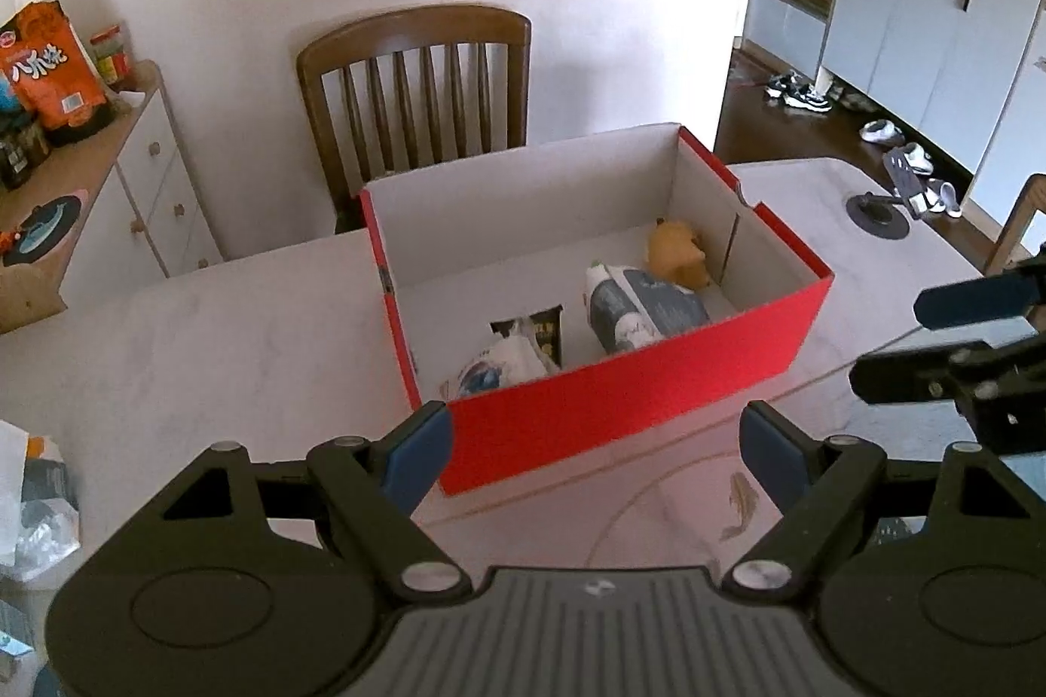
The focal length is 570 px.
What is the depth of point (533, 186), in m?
0.464
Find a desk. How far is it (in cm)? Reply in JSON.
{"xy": [189, 346], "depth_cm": 40.0}
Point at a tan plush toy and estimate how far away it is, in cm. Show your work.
Location: (679, 256)
Opposite edges: (646, 253), (706, 257)
Size in the image = √((706 - 646)² + (257 - 253)²) = 60 px
Real size ≈ 5.1 cm
Distance from the camera = focal length × real size / size in the image = 570 × 5.1 / 60 = 48.5 cm
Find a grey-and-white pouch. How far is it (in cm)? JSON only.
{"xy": [641, 309], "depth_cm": 37.6}
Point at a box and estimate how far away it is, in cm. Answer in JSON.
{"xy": [604, 422], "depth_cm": 34.8}
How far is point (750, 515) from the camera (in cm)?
34.3
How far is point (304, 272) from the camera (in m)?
0.476
